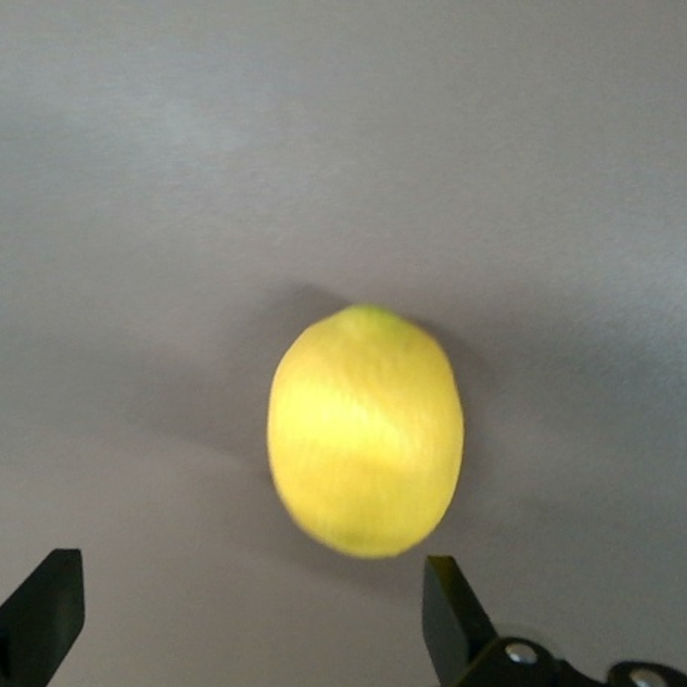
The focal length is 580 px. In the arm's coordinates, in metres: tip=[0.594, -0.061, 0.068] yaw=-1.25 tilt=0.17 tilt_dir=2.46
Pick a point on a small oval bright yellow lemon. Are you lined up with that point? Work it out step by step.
Small oval bright yellow lemon: at (364, 428)
Where the gripper would land: (289, 487)
Offset right in the picture ≈ 0.031 m
Offset up in the picture ≈ 0.045 m
Picture right, in the arm's axes = (cos(yaw), sin(yaw)) = (cos(-1.25), sin(-1.25)) = (0.315, -0.949)
Picture up, in the arm's axes = (-sin(yaw), cos(yaw)) = (0.949, 0.315)
Move = offset right × picture right + offset up × picture up = 0.031 × (0.315, -0.949) + 0.045 × (0.949, 0.315) = (0.052, -0.015) m
Target = tip + move = (0.594, -0.061) + (0.052, -0.015) = (0.646, -0.076) m
Length of the move = √(0.052² + (-0.015)²) = 0.054 m
Lined up (within 0.02 m)? 0.054 ≥ 0.02, so no
